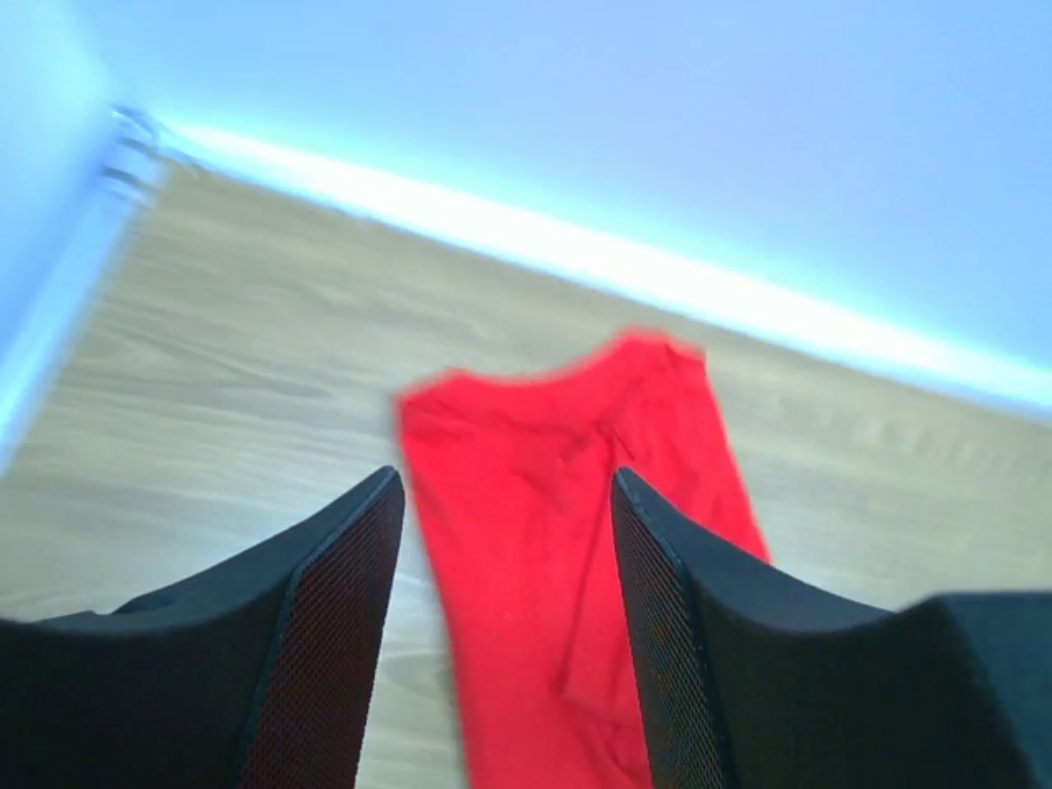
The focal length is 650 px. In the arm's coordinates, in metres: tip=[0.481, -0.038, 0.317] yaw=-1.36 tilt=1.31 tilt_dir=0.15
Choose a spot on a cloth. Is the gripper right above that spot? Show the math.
Cloth: at (513, 461)
Going straight down, the gripper lands at: (414, 619)
Error right in the picture ≈ 0.061 m
Error up in the picture ≈ 0.111 m
Picture right, in the arm's axes = (cos(yaw), sin(yaw)) = (cos(-1.36), sin(-1.36)) = (0.209, -0.978)
Picture up, in the arm's axes = (-sin(yaw), cos(yaw)) = (0.978, 0.209)
Move = error right * picture right + error up * picture up = 0.061 * (0.209, -0.978) + 0.111 * (0.978, 0.209) = (0.121, -0.036) m
Goal = tip + move = (0.481, -0.038) + (0.121, -0.036) = (0.602, -0.074) m
Length of the move = sqrt(0.121^2 + (-0.036)^2) = 0.126 m
Lined up (within 0.02 m)? 0.126 >= 0.02, so no
